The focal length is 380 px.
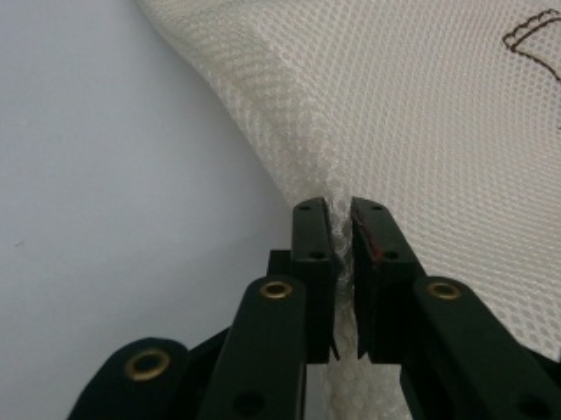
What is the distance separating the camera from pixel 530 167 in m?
0.18

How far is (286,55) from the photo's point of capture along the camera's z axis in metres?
0.17

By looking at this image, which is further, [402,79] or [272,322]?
[402,79]

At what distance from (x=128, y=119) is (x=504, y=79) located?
0.624 feet

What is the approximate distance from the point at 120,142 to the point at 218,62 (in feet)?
0.18

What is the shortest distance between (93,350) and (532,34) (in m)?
0.26

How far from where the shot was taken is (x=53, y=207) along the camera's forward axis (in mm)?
149

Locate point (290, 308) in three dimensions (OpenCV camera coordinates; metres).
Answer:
(0.002, 0.017, 0.067)

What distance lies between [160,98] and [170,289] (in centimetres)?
9.1

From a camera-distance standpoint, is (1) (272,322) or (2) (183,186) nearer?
(1) (272,322)

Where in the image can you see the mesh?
[454,132]

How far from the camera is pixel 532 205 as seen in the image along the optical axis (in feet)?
0.56

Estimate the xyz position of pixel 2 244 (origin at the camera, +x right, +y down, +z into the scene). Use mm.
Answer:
(-100, 12, 141)

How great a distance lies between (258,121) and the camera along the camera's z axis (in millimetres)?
138

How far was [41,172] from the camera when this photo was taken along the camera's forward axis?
0.16 m

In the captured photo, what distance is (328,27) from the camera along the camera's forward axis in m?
0.18

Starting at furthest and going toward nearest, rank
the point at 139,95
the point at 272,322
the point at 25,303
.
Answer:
the point at 139,95, the point at 25,303, the point at 272,322

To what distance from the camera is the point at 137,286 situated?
0.449ft
